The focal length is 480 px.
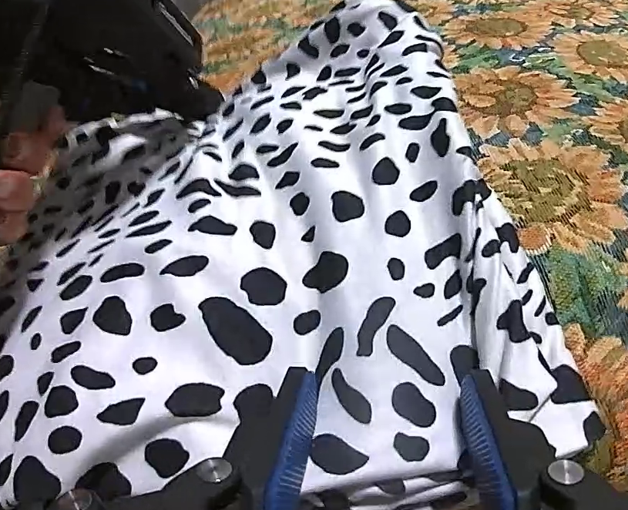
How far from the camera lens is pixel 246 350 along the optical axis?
5.15 inches

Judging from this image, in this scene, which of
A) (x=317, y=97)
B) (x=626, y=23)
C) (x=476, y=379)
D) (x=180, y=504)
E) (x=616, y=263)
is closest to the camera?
(x=180, y=504)

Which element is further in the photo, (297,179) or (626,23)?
(626,23)

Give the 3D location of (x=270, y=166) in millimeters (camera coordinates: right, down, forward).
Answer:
(-17, -33, 178)

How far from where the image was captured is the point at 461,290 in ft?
0.41

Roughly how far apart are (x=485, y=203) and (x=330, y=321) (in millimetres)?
57

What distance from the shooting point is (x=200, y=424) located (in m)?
0.12

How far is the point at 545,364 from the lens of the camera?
108mm

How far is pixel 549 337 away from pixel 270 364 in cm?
7.6

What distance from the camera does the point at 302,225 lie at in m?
0.15

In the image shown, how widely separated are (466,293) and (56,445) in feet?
0.41

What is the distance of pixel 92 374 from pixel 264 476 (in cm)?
7.8

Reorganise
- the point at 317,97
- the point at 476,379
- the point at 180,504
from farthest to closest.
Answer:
the point at 317,97
the point at 476,379
the point at 180,504

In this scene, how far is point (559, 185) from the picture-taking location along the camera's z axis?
0.17 metres

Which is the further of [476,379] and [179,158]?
[179,158]

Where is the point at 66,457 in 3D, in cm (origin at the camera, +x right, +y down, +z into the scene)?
(-7.2, 5.6, 11.2)

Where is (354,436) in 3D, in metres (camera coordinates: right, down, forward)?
(0.009, 0.043, 0.105)

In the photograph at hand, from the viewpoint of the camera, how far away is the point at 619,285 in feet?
0.45

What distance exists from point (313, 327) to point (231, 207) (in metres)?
0.06

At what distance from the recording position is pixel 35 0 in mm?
110

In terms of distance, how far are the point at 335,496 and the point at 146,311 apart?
80 mm

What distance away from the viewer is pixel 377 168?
157 mm
